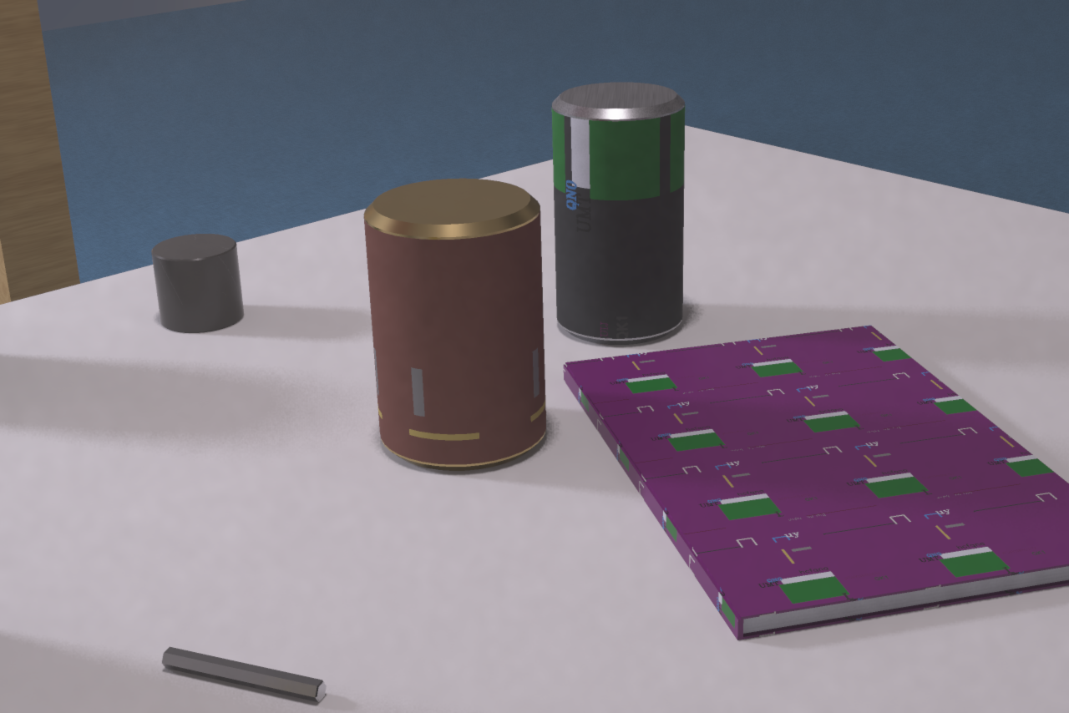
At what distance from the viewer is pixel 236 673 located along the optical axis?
50.4 centimetres

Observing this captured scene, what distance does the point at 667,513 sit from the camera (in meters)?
0.590

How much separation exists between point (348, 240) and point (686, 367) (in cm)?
30.1

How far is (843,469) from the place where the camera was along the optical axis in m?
0.618

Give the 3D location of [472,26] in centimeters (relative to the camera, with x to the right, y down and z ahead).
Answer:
(-20.2, -107.2, 492.2)

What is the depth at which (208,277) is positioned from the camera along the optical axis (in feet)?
2.602

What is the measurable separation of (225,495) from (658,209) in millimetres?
256

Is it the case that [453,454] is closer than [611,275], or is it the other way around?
[453,454]

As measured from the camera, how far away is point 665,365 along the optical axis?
0.723 metres

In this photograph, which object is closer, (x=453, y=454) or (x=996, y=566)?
(x=996, y=566)

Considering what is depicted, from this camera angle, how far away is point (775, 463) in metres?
0.625

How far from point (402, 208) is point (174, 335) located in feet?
0.746

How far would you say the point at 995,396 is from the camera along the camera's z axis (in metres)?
0.702

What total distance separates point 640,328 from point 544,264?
0.139m

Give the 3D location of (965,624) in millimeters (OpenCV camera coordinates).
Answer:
(150, 93, 527)

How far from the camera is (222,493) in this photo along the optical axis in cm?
63.4
